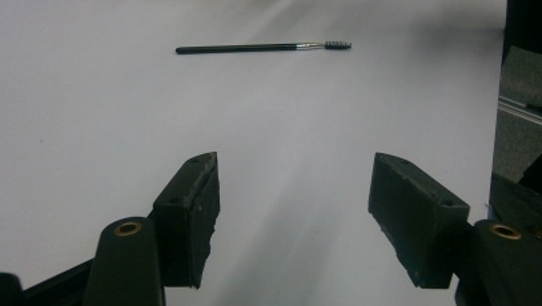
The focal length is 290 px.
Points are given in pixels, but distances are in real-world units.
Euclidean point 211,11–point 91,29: 12.1 centimetres
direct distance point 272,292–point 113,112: 17.8 centimetres
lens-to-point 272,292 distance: 15.9 centimetres
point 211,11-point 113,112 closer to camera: Point 113,112
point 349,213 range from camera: 18.8 centimetres
